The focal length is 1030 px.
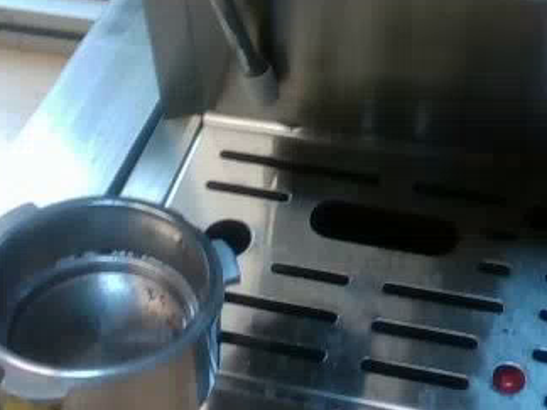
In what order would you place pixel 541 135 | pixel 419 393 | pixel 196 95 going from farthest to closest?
pixel 196 95 → pixel 541 135 → pixel 419 393

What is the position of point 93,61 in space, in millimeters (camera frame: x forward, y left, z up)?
(462, 79, 64)

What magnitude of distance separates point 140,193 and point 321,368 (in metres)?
0.110

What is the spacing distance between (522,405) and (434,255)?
70mm

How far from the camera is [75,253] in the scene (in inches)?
14.36

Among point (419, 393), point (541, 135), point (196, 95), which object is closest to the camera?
point (419, 393)

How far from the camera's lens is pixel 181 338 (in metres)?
0.304

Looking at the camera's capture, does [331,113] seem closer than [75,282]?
No

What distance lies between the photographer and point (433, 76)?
1.234ft

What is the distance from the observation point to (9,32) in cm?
55.4

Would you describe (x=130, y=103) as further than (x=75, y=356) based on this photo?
Yes

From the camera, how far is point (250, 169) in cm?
40.8

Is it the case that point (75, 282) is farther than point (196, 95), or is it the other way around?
point (196, 95)

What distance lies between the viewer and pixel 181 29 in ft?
1.325

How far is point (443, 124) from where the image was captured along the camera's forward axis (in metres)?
0.392

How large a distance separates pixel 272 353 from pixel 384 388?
4.1cm

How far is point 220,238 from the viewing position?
15.53 inches

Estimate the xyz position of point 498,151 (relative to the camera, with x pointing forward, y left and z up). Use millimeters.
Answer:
(393, -87, 21)

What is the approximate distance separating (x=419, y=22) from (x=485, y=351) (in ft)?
0.382

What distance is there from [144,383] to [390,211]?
0.421 feet

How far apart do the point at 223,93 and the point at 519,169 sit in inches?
4.82

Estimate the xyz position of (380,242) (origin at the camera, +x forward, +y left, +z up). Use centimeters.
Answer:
(38.6, -4.0, -1.4)

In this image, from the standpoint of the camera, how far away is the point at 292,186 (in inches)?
15.74
